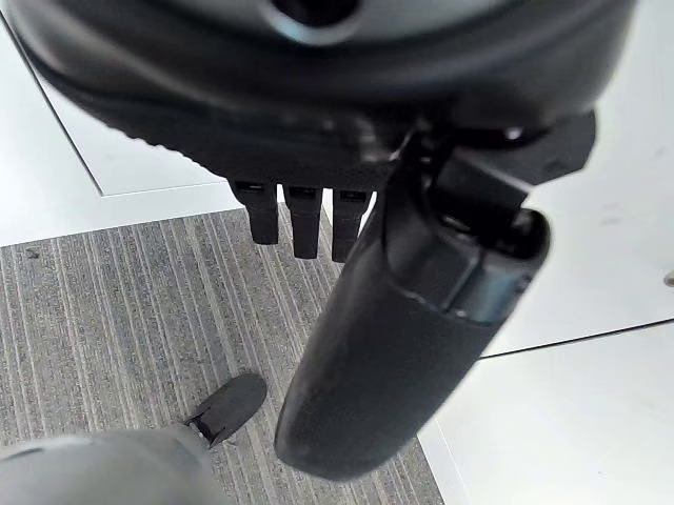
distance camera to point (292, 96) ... 0.051 m
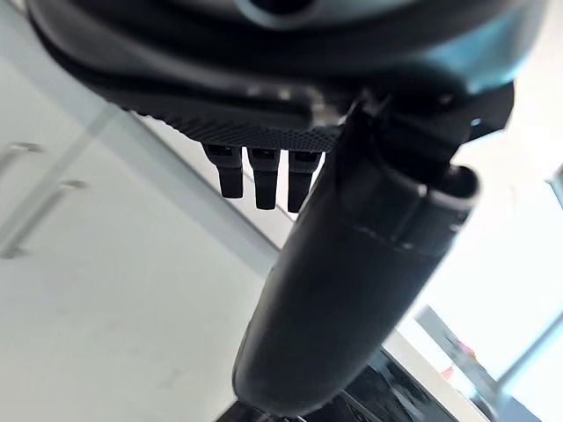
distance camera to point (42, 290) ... 0.375 m
